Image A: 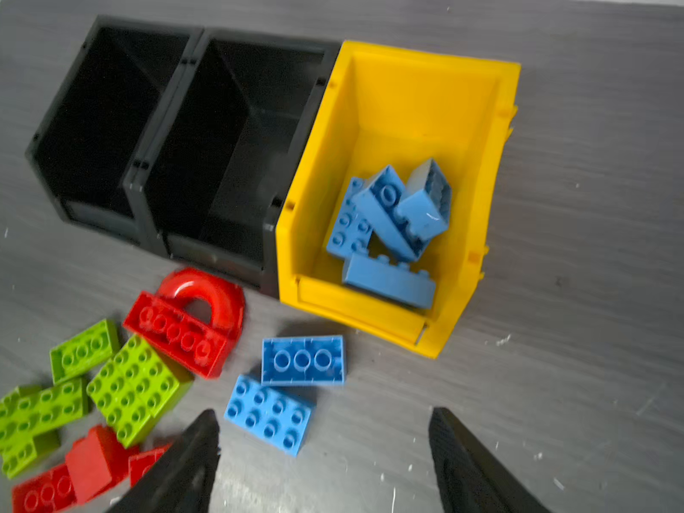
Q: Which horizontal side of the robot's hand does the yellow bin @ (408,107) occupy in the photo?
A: Right
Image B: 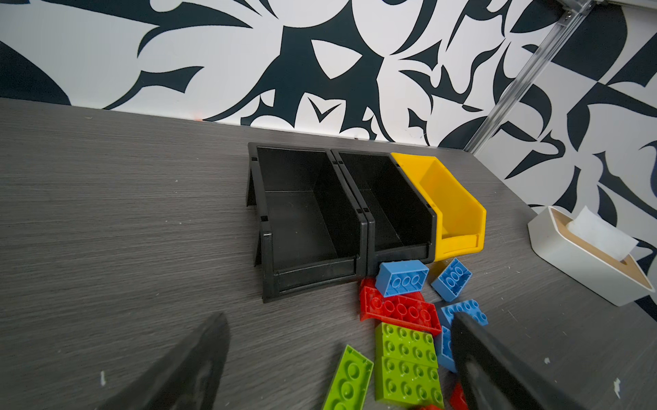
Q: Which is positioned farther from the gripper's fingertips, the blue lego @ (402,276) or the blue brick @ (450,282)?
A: The blue brick
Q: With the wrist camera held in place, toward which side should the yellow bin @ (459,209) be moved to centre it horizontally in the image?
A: Left
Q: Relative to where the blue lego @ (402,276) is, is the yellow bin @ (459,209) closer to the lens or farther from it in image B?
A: Farther
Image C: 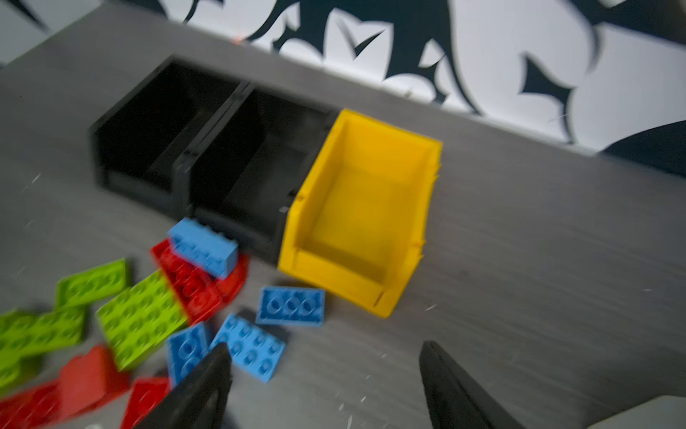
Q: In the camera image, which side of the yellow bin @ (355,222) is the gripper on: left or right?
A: Left
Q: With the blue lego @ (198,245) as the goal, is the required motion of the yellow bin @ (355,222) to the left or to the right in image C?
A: Left
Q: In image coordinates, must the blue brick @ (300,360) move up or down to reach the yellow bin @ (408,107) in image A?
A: Up
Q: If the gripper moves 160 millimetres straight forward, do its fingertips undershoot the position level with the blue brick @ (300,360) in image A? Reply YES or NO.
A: NO
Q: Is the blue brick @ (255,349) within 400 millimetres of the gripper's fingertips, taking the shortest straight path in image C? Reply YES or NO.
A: YES
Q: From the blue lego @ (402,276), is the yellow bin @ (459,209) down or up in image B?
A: Up
